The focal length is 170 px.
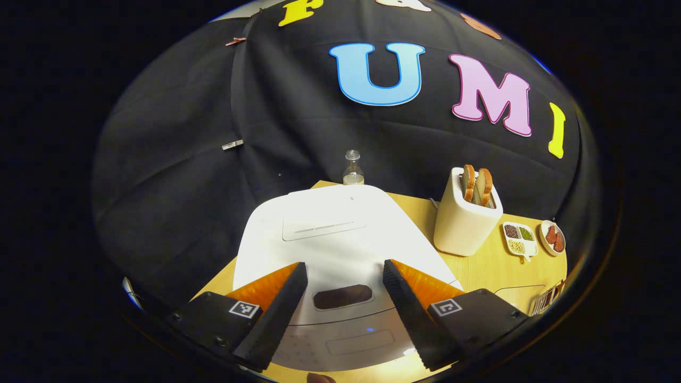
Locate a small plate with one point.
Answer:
[554, 238]

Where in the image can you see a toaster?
(465, 223)

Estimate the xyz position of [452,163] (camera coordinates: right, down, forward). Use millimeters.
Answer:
(394, -125, 499)

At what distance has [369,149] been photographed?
59.1 cm

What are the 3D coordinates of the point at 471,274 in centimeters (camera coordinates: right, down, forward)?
(30.6, 21.4, 26.7)

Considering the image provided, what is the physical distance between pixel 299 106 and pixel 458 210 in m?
0.65

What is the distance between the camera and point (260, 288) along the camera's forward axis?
0.09 metres

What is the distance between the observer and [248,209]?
826 millimetres

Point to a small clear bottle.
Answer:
(353,169)

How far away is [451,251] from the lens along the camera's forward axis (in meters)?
0.33

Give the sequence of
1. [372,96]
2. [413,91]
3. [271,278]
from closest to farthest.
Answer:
[271,278]
[413,91]
[372,96]

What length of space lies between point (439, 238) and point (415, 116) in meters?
0.42

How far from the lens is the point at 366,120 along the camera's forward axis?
530mm

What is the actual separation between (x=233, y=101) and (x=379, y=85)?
0.64 metres

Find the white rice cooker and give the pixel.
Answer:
[340,240]

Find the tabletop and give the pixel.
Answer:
(489,266)

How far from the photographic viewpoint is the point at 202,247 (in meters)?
0.58

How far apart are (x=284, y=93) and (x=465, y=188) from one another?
71.0cm

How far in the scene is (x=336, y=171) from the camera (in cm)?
69.6

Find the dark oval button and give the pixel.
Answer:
[342,296]

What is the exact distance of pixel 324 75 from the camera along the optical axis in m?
0.47

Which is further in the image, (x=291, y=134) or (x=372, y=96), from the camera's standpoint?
(x=291, y=134)

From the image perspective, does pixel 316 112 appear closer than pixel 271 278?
No
